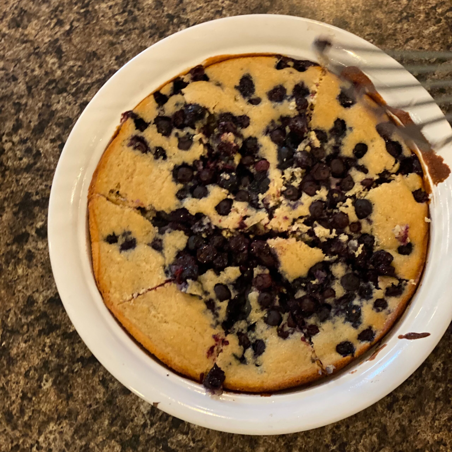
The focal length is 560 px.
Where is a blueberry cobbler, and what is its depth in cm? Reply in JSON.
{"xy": [256, 223], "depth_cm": 36.2}
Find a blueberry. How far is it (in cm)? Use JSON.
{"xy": [214, 378], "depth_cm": 35.8}
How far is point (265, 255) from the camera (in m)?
0.358
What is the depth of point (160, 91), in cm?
36.4
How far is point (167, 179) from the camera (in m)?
0.362
